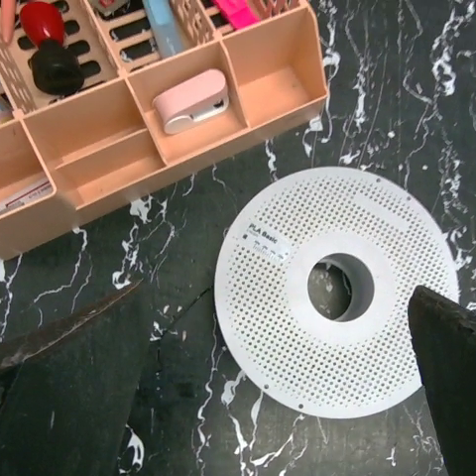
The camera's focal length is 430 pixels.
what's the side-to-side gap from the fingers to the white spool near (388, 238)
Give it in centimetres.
8.7 cm to the right
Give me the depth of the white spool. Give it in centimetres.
35.3 cm
